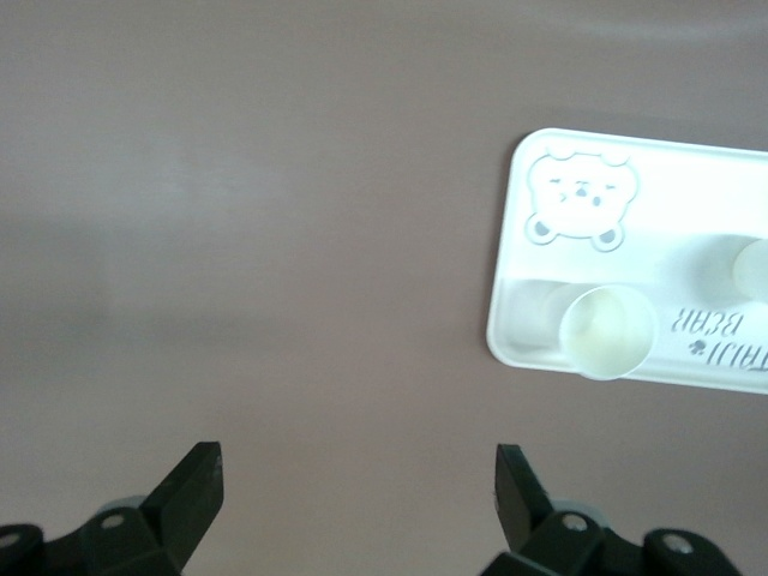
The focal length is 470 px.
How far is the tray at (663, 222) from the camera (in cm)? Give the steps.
Physical size ≈ 22.0 cm
Edges: (501, 244), (731, 268)
Size in pixels = sqrt((731 - 501)^2 + (268 - 244)^2) = 231 px
Distance = focal length * physical size / size in pixels = 470 * 22.0 / 231 = 44.8 cm
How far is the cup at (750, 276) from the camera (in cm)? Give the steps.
Physical size ≈ 4.9 cm
Edges: (750, 245), (750, 298)
Size in pixels = 298 - 245 = 53 px
Distance = focal length * physical size / size in pixels = 470 * 4.9 / 53 = 43.5 cm
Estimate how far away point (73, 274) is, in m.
0.46
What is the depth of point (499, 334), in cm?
44.9
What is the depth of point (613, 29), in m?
0.41
